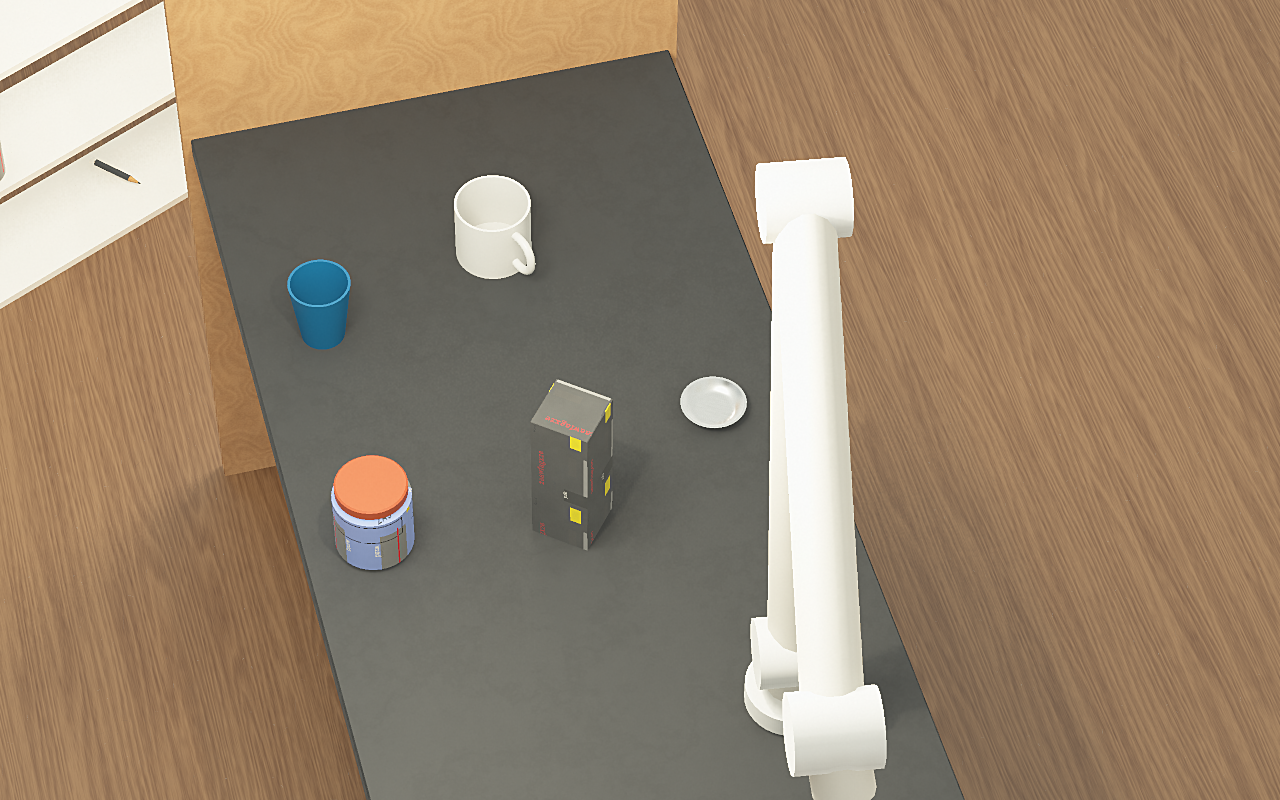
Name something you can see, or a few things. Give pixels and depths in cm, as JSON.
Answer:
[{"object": "cup", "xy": [320, 302], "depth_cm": 419.5}, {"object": "jar", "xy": [372, 513], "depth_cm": 389.8}]

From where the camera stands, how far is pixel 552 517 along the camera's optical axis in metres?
3.98

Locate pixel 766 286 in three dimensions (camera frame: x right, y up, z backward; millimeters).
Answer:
(183, 164, -5144)

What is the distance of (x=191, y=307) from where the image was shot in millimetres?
5106

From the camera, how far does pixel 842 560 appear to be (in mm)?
3291

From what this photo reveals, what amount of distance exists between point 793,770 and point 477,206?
1.23 meters

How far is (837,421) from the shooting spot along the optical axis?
10.942 feet

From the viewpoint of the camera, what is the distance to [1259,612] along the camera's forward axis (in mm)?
4786

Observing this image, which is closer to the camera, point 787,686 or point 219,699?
point 787,686

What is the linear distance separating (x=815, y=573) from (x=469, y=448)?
88.8cm

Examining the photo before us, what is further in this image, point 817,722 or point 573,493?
point 573,493

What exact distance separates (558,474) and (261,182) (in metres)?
0.67

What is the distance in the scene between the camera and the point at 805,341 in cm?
335.5

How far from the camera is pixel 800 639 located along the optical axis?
328.1 cm

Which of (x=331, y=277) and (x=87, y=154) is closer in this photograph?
(x=331, y=277)

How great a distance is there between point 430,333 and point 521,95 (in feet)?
1.33

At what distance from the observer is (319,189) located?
171.05 inches

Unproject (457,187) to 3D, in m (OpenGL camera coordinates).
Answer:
(-0.223, 0.260, -4.350)
